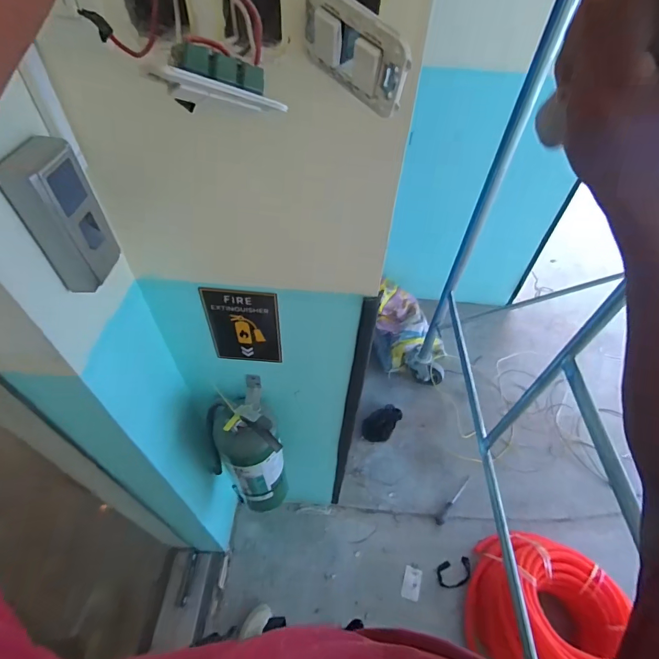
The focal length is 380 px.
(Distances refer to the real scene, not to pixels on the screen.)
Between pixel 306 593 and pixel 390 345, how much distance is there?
972 mm

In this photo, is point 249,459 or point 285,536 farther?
point 285,536

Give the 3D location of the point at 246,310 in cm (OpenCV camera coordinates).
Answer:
(-13.9, -3.1, 63.6)

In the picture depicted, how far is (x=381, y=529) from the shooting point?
4.435 ft

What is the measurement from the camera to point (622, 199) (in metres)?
0.18

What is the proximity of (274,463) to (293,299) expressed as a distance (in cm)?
55.1

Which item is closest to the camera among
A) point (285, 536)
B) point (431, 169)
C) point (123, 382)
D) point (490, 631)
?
point (123, 382)

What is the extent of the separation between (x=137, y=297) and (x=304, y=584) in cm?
112.7

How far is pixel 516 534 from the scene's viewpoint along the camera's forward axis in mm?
1348

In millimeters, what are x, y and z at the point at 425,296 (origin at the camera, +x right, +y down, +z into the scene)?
(458, -158, 1821)

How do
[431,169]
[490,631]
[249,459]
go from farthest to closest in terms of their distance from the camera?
[431,169] → [490,631] → [249,459]

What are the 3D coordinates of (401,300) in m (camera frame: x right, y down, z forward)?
(0.353, -0.141, 1.859)

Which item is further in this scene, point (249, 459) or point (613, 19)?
point (249, 459)

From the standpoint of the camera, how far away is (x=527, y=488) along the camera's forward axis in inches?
58.53

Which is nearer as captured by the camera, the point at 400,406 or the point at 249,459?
the point at 249,459

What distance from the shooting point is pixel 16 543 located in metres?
1.40

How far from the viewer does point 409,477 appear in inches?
57.25

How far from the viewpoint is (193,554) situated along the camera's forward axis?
1.25 m

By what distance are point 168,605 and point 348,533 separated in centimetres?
60.5

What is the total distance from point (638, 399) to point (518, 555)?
1.19 metres

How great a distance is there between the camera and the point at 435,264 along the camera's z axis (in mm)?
1749

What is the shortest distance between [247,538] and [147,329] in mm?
967

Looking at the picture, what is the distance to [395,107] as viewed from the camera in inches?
12.51
